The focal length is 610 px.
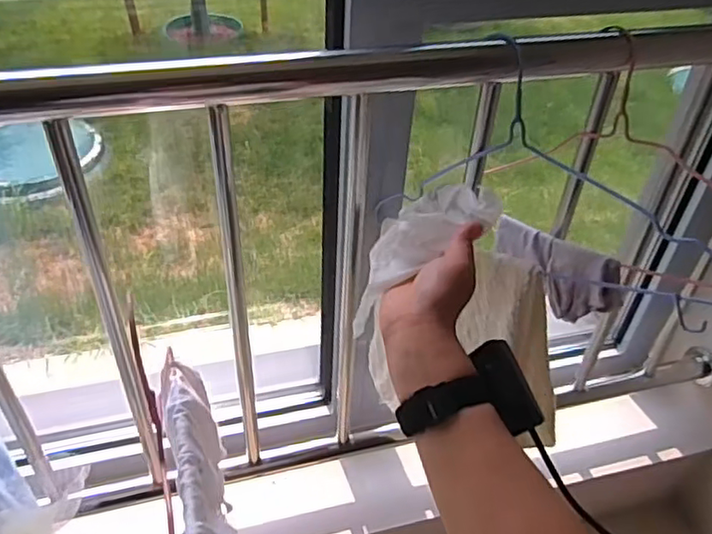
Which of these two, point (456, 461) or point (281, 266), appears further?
point (281, 266)

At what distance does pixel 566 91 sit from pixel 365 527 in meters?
0.706

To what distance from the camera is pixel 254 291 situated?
8.287 ft

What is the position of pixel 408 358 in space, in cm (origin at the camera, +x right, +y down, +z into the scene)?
(3.7, 6.6, 43.4)

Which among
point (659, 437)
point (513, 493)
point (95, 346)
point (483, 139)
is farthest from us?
point (95, 346)

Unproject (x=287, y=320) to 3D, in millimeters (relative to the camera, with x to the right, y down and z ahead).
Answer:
(-264, 207, 2339)

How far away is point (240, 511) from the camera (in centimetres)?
87.9

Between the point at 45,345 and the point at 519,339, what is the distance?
7.083 ft

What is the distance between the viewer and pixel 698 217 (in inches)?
35.71

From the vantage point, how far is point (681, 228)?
0.930m

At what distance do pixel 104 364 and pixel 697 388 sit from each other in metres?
1.724

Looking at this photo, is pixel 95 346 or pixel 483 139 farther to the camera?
pixel 95 346

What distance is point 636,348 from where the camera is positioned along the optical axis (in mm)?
1084

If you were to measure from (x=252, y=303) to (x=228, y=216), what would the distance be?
6.322 ft

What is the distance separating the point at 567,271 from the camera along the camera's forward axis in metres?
0.681

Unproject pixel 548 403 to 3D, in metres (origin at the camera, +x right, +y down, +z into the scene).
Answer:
(0.222, 0.157, 0.703)

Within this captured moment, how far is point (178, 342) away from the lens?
216.9 cm

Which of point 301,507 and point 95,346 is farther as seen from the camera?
point 95,346

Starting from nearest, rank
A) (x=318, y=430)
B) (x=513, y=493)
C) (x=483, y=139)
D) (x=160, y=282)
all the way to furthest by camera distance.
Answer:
(x=513, y=493), (x=483, y=139), (x=318, y=430), (x=160, y=282)

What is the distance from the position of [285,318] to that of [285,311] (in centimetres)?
7.1

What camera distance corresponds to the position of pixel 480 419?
42.0 centimetres

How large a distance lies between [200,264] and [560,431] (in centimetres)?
202.6

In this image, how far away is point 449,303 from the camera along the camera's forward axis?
1.470ft
